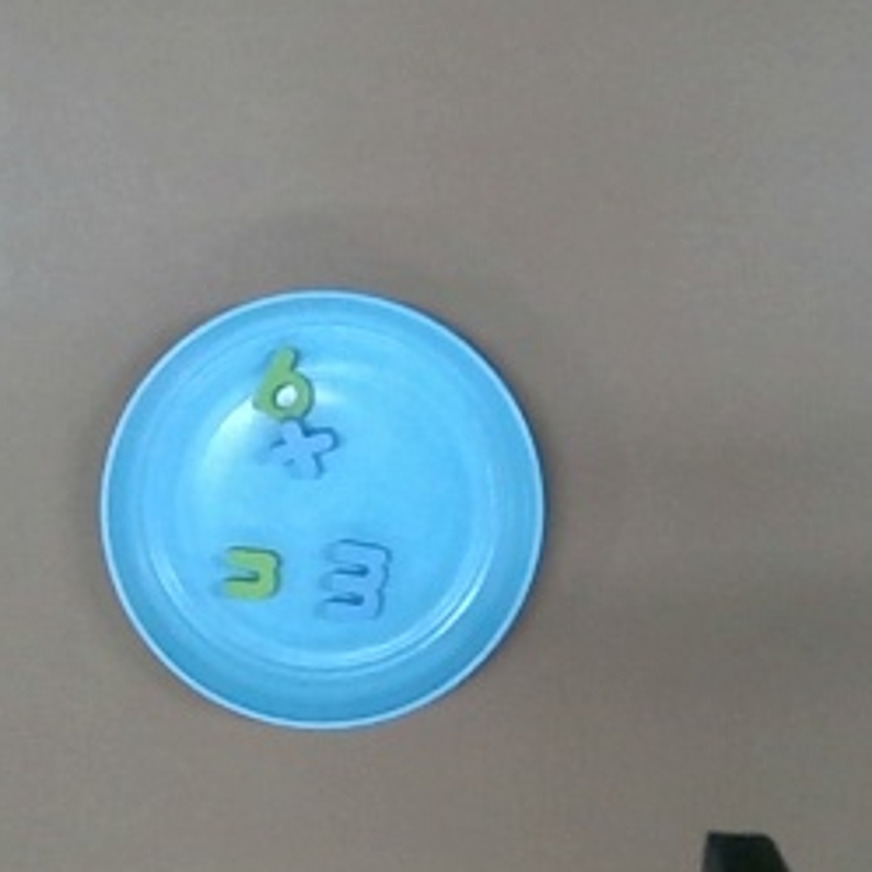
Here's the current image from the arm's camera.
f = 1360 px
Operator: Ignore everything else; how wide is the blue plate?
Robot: roughly 7.8 inches
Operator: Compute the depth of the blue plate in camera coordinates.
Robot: roughly 24.9 inches
